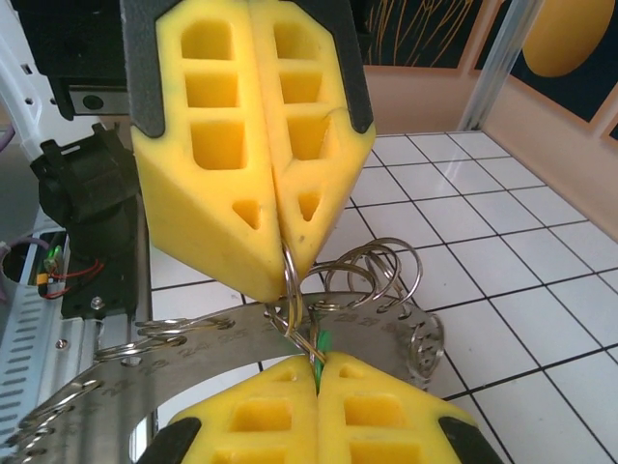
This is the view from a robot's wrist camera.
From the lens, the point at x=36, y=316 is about 38.5 centimeters away.
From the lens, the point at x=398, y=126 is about 84.6 centimeters away.
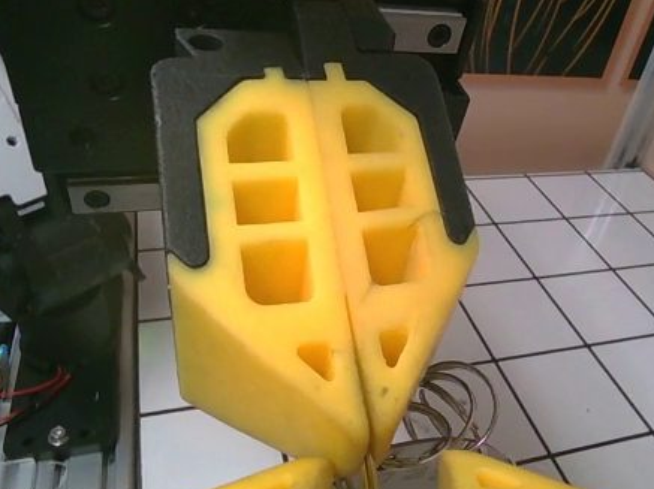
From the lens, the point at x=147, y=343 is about 50.0 centimeters away.
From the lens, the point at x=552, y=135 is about 85.4 centimeters away.
